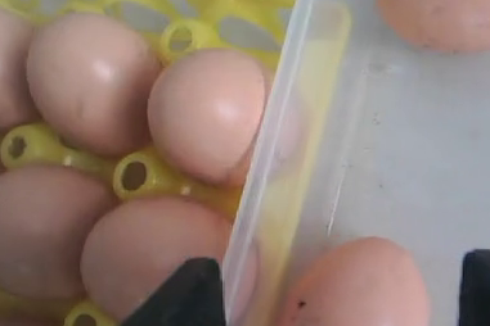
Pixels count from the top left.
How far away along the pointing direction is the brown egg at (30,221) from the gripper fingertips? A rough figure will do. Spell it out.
Two inches.
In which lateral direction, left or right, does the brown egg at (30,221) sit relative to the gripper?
Left.
